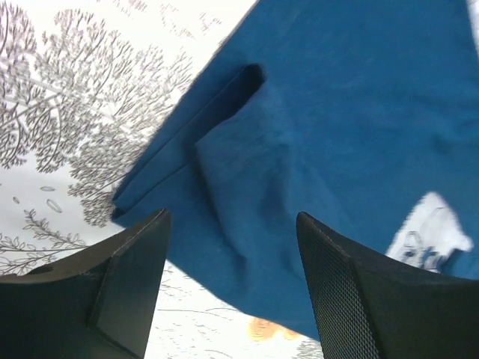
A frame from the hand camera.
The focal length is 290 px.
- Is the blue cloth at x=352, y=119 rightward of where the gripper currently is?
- yes
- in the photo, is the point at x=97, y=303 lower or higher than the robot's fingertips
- lower
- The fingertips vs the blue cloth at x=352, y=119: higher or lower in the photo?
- lower
